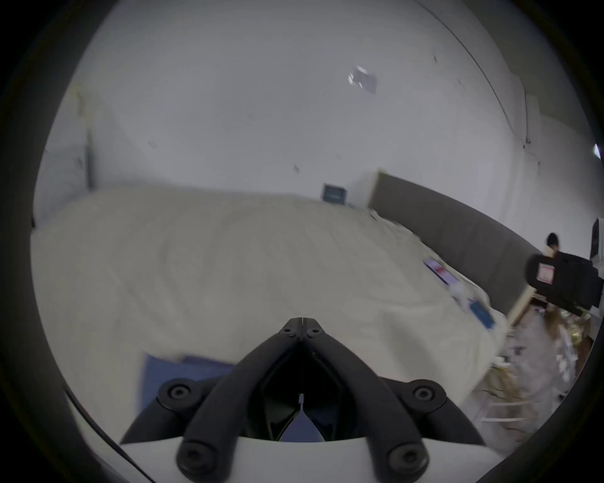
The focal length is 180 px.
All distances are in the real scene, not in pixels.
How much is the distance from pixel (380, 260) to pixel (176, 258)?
Around 620 mm.

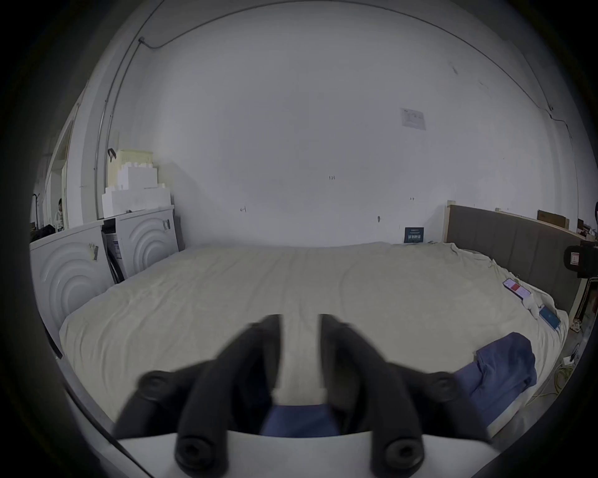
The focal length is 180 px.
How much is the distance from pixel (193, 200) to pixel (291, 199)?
Around 819 mm.

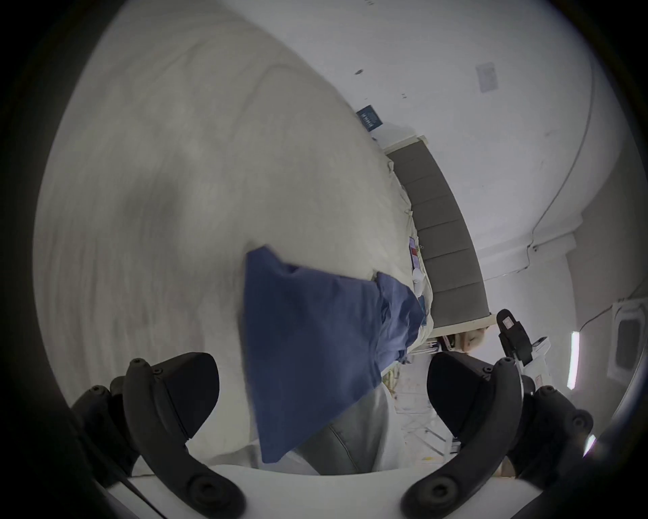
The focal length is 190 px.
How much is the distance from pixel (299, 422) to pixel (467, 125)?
Around 1727 mm.

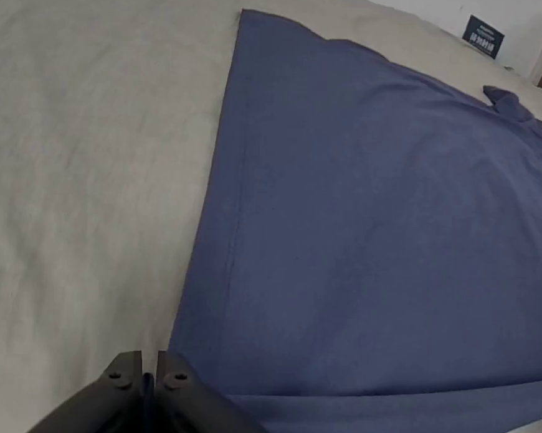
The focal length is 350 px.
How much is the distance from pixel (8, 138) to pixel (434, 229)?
Around 300 mm.

